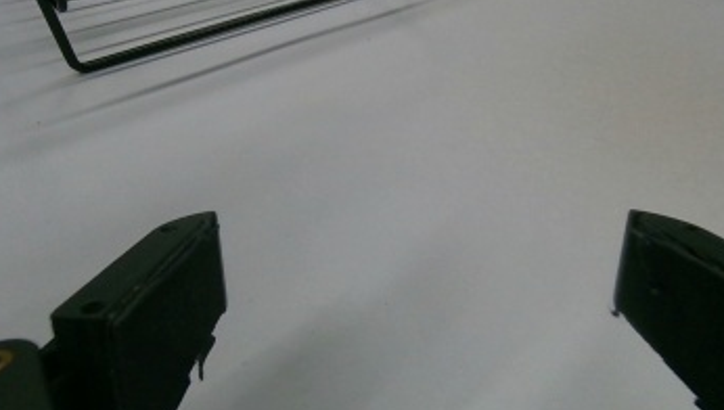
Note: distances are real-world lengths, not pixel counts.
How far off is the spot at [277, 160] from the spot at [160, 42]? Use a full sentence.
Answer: As the crow flies, the spot at [160, 42] to the spot at [277, 160] is 9cm.
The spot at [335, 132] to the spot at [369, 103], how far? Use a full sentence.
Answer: The distance from the spot at [335, 132] to the spot at [369, 103] is 3cm.
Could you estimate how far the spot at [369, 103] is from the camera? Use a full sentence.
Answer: The depth of the spot at [369, 103] is 21cm.
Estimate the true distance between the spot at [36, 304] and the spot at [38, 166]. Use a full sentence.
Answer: The straight-line distance between the spot at [36, 304] and the spot at [38, 166] is 6cm.
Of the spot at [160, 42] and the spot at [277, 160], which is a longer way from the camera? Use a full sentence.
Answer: Depth comparison of the spot at [160, 42] and the spot at [277, 160]: the farther is the spot at [160, 42].
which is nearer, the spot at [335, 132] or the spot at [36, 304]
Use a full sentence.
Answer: Measured from the camera, the closer of the spot at [335, 132] and the spot at [36, 304] is the spot at [36, 304].
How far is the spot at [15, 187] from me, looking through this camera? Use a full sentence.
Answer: The distance between the lens and the spot at [15, 187] is 16cm.
